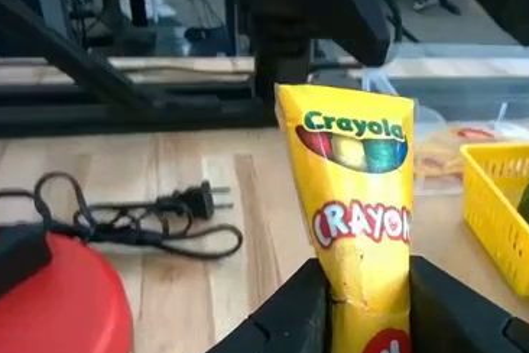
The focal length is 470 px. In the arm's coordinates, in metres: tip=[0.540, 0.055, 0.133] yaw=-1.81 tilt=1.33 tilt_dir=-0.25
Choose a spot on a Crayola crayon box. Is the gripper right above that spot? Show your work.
Crayola crayon box: at (362, 259)
Spot straight below the gripper: (375, 283)
Offset right in the image: about -0.005 m
Offset up in the image: about -0.009 m, after correcting for the viewing angle (in raw pixels, the point is above the landing spot)
Image right, in the arm's axes = (cos(yaw), sin(yaw)) = (cos(-1.81), sin(-1.81)) = (-0.237, -0.972)
Image up, in the arm's axes = (-sin(yaw), cos(yaw)) = (0.972, -0.237)
Move = offset right * image right + offset up * image up = -0.005 * (-0.237, -0.972) + (-0.009) * (0.972, -0.237) = (-0.008, 0.007) m
New position = tip + move = (0.540, 0.055) + (-0.008, 0.007) = (0.532, 0.062) m
Distance to move = sqrt((-0.008)^2 + 0.007^2) = 0.011 m
Lined up (within 0.02 m)? 0.011 < 0.02, so yes
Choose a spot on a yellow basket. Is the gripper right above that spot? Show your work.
Yellow basket: at (506, 232)
Spot straight below the gripper: (375, 283)
Offset right in the image: about 0.105 m
Offset up in the image: about 0.158 m
Image right, in the arm's axes = (cos(yaw), sin(yaw)) = (cos(-1.81), sin(-1.81)) = (-0.237, -0.972)
Image up, in the arm's axes = (-sin(yaw), cos(yaw)) = (0.972, -0.237)
Move = offset right * image right + offset up * image up = 0.105 * (-0.237, -0.972) + 0.158 * (0.972, -0.237) = (0.129, -0.140) m
New position = tip + move = (0.540, 0.055) + (0.129, -0.140) = (0.669, -0.085) m
Distance to move = sqrt(0.129^2 + (-0.140)^2) = 0.190 m
Lined up (within 0.02 m)? 0.190 >= 0.02, so no
